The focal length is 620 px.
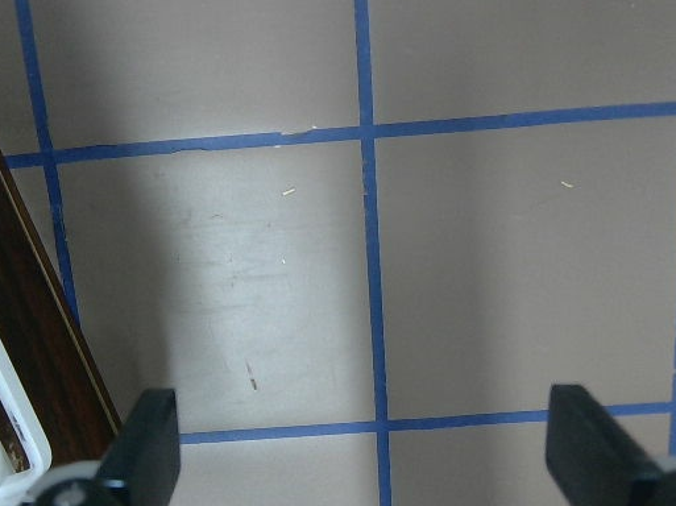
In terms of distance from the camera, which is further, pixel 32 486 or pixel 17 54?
pixel 17 54

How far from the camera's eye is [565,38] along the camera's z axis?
0.436 meters

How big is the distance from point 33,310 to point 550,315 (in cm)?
38.1

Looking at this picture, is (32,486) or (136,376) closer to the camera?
(32,486)

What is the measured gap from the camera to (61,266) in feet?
1.521

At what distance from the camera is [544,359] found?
1.610 feet

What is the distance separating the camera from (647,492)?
10.7 centimetres

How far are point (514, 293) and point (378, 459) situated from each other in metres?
0.174

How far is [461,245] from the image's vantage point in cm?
46.9

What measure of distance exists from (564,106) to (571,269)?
0.400 feet

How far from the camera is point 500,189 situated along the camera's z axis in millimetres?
460

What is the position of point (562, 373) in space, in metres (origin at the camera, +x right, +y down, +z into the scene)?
(0.177, 0.095, 0.494)

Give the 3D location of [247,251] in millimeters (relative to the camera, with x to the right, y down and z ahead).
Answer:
(-69, -1, 465)

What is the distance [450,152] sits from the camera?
0.453 meters

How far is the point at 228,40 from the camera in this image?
0.431m

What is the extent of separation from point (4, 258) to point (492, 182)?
0.346m

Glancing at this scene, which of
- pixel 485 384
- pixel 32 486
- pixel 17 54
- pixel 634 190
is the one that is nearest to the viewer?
pixel 32 486

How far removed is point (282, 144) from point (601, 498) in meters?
0.365

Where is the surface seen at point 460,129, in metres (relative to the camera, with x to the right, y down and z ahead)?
(0.089, -0.089, 0.449)

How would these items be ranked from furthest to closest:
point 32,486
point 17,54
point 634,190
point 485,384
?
point 485,384
point 634,190
point 17,54
point 32,486

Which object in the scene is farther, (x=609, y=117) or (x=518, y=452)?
(x=518, y=452)

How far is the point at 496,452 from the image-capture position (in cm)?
50.8

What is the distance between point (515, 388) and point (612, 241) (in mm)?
135
